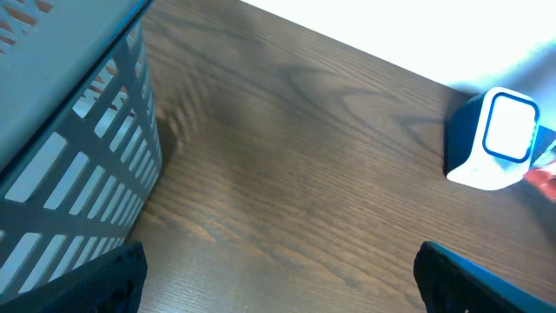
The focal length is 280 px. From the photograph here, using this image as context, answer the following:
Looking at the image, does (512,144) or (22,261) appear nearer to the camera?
(22,261)

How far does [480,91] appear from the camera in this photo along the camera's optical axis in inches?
18.45

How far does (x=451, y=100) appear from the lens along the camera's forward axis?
47.0cm

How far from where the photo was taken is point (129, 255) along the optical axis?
8.6cm

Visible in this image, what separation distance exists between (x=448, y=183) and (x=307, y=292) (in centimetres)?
26.4

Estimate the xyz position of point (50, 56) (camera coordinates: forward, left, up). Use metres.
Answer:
(0.092, 0.076, 0.034)

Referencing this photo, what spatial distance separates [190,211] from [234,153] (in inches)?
3.56

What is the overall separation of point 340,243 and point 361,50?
312 millimetres

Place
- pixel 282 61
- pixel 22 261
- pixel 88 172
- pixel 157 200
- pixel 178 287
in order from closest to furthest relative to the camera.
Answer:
pixel 22 261
pixel 88 172
pixel 178 287
pixel 157 200
pixel 282 61

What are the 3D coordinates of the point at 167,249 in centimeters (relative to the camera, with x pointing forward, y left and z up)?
(31.6, 12.7, -10.3)

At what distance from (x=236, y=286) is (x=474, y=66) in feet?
1.526

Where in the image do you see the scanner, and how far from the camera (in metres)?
(496, 139), 0.369 metres

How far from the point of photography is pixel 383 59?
0.470m

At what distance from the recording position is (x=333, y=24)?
1.450 feet

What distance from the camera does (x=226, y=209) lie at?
0.342 metres

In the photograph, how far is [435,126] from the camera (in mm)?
446

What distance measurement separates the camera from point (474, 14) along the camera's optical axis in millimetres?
362

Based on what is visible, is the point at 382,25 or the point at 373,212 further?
the point at 382,25
